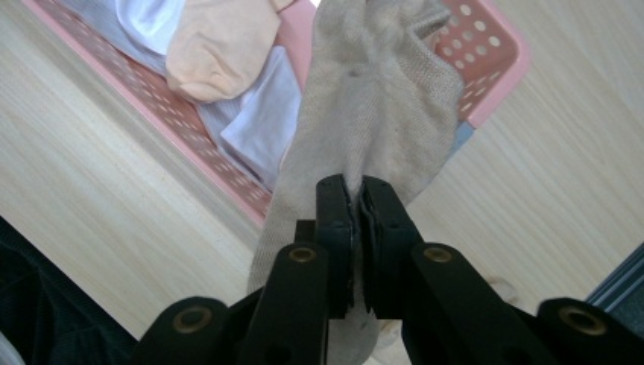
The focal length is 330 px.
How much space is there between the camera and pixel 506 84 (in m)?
0.22

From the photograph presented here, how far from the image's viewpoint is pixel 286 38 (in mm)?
289

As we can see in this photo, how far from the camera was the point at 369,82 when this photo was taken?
0.13 metres

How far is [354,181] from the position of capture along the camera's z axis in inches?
4.42

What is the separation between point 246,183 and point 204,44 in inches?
4.57

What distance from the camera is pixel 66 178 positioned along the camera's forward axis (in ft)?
0.94

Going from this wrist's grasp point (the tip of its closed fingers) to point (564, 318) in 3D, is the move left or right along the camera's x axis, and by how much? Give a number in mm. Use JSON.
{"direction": "right", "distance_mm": 32}

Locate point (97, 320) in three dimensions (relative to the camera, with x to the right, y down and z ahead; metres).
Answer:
(-0.208, 0.129, 0.305)

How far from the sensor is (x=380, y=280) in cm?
7.9

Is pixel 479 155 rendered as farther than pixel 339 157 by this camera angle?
Yes

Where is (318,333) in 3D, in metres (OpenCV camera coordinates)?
(0.000, 0.023, 0.051)

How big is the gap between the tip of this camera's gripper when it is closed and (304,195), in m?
0.03

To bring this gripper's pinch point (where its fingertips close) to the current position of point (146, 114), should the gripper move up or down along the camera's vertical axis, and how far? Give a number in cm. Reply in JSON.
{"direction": "up", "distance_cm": 4.9}

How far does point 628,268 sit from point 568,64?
20.8cm

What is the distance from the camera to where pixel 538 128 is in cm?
31.0

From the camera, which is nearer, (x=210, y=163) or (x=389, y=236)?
(x=389, y=236)

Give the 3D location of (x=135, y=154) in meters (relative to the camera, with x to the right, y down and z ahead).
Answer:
(-0.162, -0.024, 0.288)

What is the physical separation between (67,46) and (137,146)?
102 mm

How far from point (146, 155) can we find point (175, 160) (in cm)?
2.5

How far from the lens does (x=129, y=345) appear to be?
0.31 meters

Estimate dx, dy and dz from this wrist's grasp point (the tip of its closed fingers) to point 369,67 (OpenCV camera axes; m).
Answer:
(0.010, -0.051, 0.015)

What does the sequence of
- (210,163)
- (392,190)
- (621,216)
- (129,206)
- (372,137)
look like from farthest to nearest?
(621,216)
(129,206)
(210,163)
(372,137)
(392,190)

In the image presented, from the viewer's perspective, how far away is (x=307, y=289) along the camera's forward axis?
0.06 meters

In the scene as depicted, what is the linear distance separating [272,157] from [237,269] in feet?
0.35

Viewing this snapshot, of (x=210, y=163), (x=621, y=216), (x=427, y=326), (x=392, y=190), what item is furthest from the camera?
(x=621, y=216)

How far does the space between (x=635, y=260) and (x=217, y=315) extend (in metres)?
0.43

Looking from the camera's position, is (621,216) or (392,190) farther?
(621,216)
